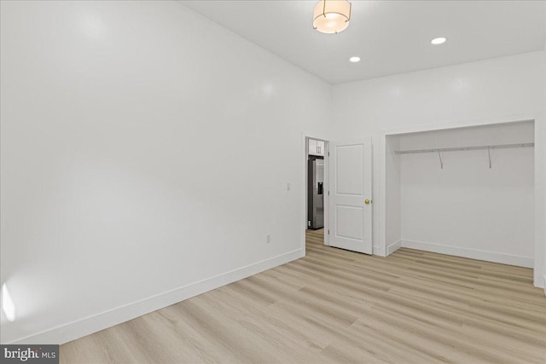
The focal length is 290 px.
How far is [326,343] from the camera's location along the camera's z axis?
232 cm

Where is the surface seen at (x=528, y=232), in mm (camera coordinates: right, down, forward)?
(3743, 737, 4273)

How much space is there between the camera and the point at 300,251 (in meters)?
4.79

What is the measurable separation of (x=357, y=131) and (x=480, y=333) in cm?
358

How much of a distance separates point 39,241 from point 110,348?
0.97 m

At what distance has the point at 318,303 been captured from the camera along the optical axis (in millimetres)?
3049

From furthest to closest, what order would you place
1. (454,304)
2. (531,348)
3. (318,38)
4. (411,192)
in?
(411,192) > (318,38) > (454,304) > (531,348)

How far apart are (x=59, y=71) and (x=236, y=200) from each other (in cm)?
217

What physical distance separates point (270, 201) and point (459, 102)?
3235 mm

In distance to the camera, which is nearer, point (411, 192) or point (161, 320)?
point (161, 320)

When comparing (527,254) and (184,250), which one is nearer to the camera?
(184,250)

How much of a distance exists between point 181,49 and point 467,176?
4.66 metres

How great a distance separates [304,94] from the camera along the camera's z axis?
4.88 metres

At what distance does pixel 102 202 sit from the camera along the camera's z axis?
2516 mm

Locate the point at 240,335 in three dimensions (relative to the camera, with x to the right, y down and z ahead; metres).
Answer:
(-0.28, 1.29, 2.44)

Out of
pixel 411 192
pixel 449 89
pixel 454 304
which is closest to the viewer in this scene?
pixel 454 304

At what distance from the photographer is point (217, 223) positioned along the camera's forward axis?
3471 millimetres

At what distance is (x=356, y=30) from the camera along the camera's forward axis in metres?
3.50

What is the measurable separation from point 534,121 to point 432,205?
1.87m

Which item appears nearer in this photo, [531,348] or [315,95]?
[531,348]

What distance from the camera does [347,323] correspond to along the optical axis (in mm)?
2639

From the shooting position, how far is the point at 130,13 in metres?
2.68

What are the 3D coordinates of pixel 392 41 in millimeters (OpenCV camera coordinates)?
(1555, -1826, 3785)
